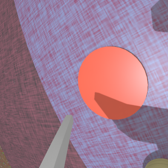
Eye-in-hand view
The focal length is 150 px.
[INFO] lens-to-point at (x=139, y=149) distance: 18 centimetres.
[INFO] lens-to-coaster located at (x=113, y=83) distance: 18 centimetres.
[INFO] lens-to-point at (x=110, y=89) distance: 18 centimetres.
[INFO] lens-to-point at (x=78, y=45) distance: 20 centimetres.
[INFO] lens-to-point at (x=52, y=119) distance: 26 centimetres.
